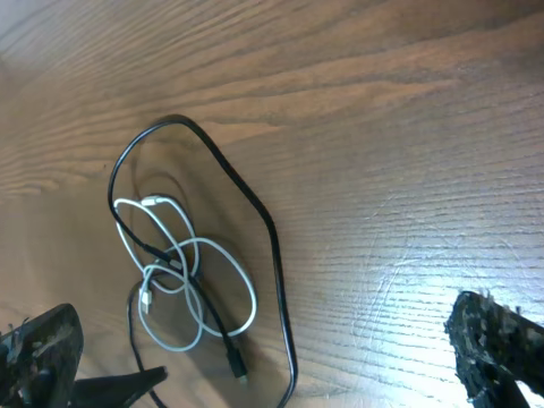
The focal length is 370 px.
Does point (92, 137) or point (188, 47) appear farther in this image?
point (92, 137)

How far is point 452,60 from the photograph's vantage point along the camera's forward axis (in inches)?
7.24

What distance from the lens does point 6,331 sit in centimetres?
67.5

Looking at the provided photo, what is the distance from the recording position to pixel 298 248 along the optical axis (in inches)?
10.01

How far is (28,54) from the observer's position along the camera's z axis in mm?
449

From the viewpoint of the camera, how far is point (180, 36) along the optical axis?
0.29m

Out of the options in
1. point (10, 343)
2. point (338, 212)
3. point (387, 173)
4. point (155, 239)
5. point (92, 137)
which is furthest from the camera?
point (92, 137)

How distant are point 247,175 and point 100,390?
0.20 meters

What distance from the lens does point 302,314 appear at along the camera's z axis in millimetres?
262

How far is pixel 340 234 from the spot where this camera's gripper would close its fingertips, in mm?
148

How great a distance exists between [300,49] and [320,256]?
5.25 inches

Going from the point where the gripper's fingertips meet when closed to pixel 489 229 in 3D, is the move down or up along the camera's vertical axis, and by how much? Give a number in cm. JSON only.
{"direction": "up", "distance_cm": 2.2}

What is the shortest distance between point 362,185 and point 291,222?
0.06m

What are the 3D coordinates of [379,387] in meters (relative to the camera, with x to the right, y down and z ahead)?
(0.068, 0.116, 0.235)

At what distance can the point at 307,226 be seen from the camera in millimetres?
248

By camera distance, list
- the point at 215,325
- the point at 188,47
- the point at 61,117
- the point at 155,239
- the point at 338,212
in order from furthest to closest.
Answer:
the point at 61,117 → the point at 155,239 → the point at 215,325 → the point at 188,47 → the point at 338,212

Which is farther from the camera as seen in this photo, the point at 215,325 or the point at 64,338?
the point at 215,325

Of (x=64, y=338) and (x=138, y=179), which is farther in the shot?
(x=138, y=179)

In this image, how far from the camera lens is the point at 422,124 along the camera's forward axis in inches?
7.74

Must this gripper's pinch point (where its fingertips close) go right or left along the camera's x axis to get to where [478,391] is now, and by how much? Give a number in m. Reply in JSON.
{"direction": "right", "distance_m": 0.052}

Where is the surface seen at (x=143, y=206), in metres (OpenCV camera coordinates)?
(-0.124, 0.003, 0.348)

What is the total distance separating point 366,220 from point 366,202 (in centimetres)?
1.1

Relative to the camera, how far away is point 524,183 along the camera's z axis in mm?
175

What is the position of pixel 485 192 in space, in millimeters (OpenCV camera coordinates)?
(105, -6, 185)

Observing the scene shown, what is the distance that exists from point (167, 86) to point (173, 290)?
0.18 m

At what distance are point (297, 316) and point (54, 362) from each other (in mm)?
200

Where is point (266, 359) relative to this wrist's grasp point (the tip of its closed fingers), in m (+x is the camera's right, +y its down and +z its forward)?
(0.000, 0.088, 0.193)
